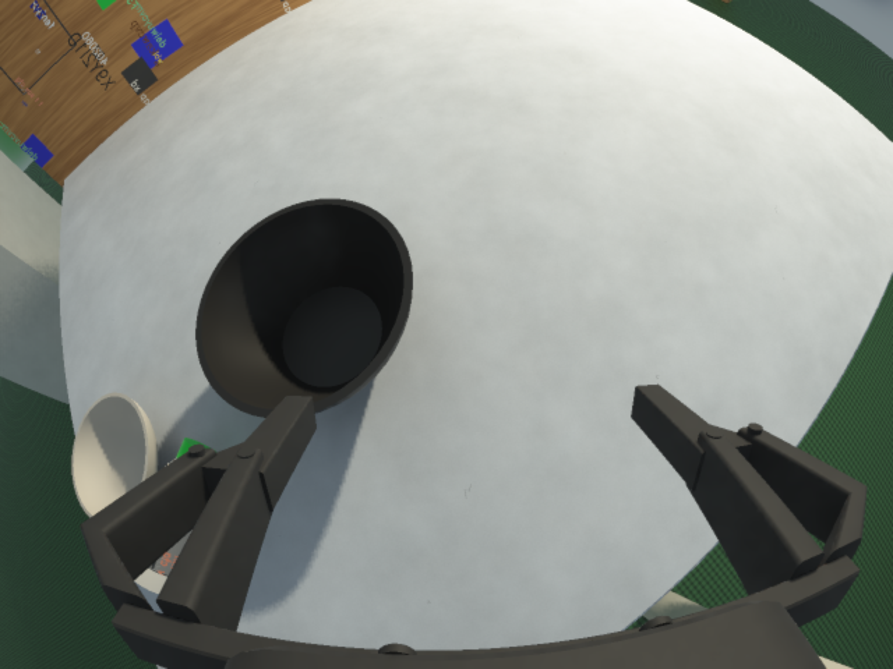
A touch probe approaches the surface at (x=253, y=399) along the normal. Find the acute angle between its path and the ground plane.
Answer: 22°
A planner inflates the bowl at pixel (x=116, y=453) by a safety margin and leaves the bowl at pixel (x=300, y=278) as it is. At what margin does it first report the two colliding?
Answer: 8.4 centimetres
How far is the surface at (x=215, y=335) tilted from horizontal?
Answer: 70°
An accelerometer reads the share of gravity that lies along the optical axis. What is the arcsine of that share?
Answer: 66°
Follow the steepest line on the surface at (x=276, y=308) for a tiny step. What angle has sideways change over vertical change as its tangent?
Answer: 32°
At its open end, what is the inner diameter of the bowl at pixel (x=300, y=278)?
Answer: 12.7 centimetres
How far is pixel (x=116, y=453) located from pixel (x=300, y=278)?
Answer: 21.6 centimetres
